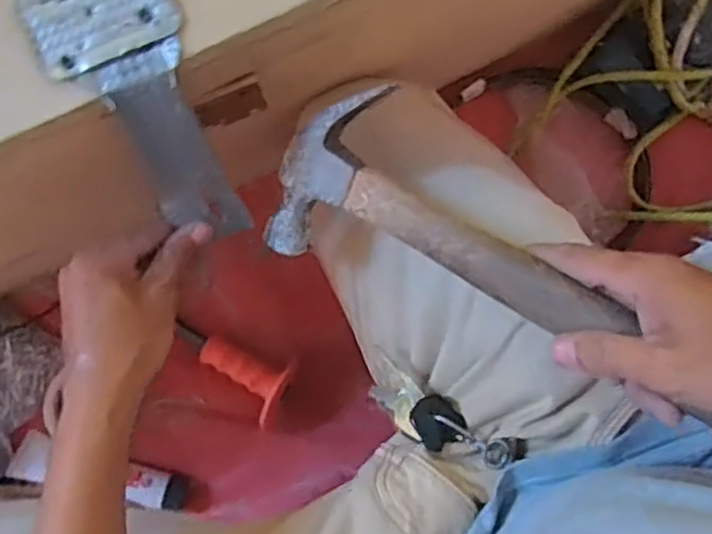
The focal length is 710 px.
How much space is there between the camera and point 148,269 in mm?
433

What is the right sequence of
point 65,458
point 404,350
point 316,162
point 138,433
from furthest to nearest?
point 138,433 > point 404,350 > point 316,162 > point 65,458

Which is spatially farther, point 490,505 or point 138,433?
point 138,433

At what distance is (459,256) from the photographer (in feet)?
1.35

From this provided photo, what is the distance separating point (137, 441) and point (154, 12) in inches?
19.70

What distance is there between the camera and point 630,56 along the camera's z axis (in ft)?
2.33

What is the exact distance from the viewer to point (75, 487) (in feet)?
1.24

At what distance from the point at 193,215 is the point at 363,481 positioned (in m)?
0.19

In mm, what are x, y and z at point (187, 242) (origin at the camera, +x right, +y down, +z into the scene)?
(-106, -17, 442)

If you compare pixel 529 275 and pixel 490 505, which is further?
pixel 490 505

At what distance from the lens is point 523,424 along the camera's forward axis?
1.518 ft

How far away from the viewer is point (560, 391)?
443 millimetres

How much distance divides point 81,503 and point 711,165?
2.368ft

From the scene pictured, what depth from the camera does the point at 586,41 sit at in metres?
0.72

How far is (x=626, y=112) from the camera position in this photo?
75.1cm

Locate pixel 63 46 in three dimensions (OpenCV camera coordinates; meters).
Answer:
(-0.156, -0.117, 0.357)

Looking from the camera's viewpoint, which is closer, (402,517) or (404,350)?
(402,517)

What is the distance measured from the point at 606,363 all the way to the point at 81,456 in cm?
27.3

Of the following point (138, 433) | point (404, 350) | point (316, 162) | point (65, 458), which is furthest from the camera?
point (138, 433)

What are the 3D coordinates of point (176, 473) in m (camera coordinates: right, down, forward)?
(-0.182, 0.202, 0.747)

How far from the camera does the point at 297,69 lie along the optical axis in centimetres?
57.1

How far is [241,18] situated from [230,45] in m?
0.02

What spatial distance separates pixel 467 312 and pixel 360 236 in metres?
0.10
